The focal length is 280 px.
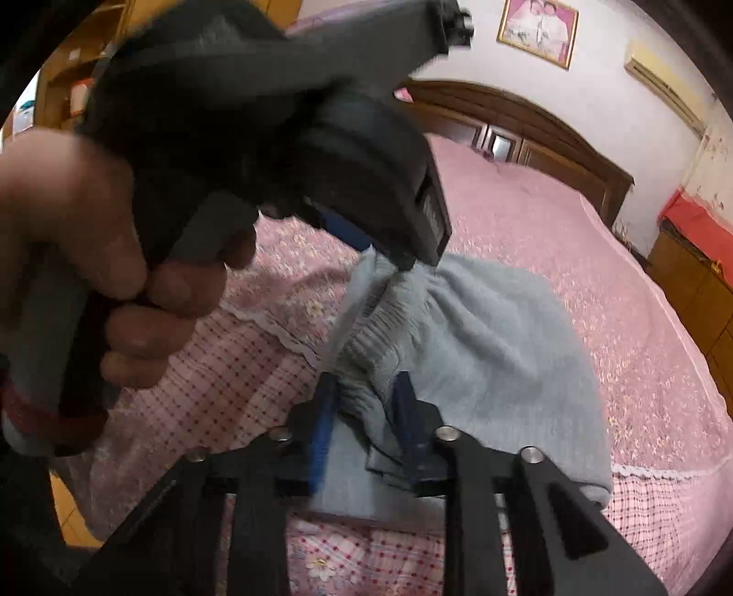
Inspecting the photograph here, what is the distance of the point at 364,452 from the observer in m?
0.115

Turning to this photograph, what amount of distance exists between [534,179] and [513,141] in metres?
0.407

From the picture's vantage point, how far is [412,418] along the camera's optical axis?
100 millimetres

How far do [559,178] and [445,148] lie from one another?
3.018 feet

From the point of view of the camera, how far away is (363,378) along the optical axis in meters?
0.134

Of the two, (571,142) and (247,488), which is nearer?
(247,488)

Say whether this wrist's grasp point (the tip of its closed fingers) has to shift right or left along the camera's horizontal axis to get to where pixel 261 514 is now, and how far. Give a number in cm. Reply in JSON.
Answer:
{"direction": "left", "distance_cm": 2.7}

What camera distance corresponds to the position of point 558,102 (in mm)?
1250

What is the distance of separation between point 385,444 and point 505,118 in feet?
7.139

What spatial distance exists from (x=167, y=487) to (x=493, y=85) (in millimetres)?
2326

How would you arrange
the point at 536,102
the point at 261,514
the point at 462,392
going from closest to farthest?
the point at 261,514 < the point at 462,392 < the point at 536,102

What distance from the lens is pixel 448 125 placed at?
5.396 ft

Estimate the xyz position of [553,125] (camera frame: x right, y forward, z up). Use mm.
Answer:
(1325, 1350, 1279)

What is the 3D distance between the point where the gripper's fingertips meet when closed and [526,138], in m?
2.154

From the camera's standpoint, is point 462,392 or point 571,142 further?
point 571,142

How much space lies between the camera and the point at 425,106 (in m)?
1.633

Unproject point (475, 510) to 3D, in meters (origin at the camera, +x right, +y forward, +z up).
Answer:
(0.028, 0.054, -0.051)

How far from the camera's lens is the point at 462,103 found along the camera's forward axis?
60.70 inches

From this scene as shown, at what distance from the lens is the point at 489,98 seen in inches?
56.81

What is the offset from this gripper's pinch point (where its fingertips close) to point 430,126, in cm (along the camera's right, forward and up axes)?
(46.5, 156.9, 133.5)

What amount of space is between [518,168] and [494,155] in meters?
0.256

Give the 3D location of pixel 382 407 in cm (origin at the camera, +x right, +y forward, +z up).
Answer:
(0.8, 12.3, -4.6)

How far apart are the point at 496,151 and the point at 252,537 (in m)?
2.151

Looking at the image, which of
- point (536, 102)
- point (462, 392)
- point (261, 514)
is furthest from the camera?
point (536, 102)

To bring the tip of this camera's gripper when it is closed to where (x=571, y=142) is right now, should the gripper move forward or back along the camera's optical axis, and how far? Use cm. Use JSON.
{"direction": "forward", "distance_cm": 121.9}

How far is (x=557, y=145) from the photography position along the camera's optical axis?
1.412 meters
